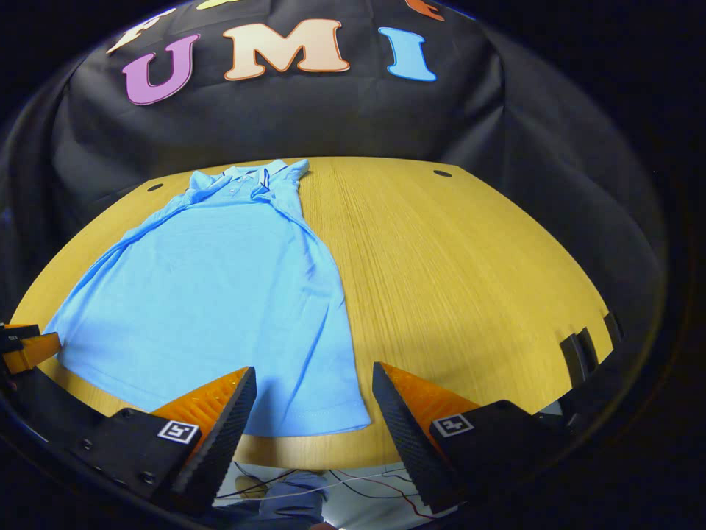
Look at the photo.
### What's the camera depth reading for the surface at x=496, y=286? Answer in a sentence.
The distance from the camera to the surface at x=496, y=286 is 23.3 cm.

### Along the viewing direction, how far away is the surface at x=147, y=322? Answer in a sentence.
In camera coordinates, the surface at x=147, y=322 has a depth of 15.3 cm.

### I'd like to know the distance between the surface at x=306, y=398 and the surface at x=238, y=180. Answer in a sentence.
Measured point to point, the surface at x=306, y=398 and the surface at x=238, y=180 are 50.5 cm apart.

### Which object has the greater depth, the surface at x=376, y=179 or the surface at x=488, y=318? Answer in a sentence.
Of the surface at x=376, y=179 and the surface at x=488, y=318, the camera is farther from the surface at x=376, y=179.

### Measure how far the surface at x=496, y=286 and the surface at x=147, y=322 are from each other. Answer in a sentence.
The actual distance between the surface at x=496, y=286 and the surface at x=147, y=322 is close to 37.0 cm.

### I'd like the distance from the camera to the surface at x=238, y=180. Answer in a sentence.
Seen from the camera, the surface at x=238, y=180 lies at a depth of 45.2 cm.

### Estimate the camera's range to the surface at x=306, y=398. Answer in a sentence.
The depth at the surface at x=306, y=398 is 13.2 cm.

